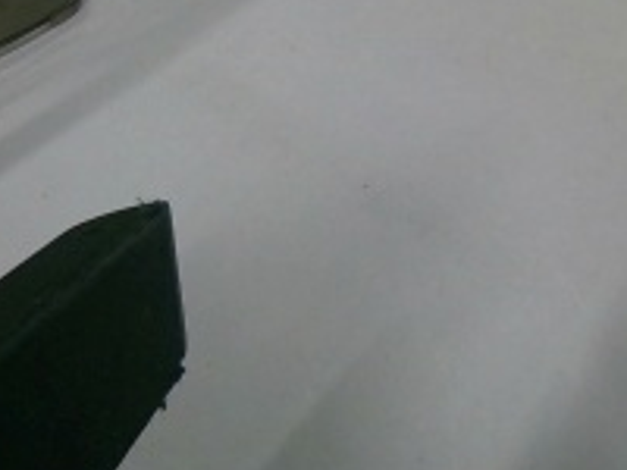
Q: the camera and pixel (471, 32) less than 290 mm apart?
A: Yep
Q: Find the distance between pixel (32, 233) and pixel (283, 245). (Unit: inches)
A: 2.0 in
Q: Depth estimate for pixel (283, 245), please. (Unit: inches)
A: 6.0 in
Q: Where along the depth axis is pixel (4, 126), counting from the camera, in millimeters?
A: 174 mm
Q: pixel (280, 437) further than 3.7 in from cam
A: Yep
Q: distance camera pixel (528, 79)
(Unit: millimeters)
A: 179 mm
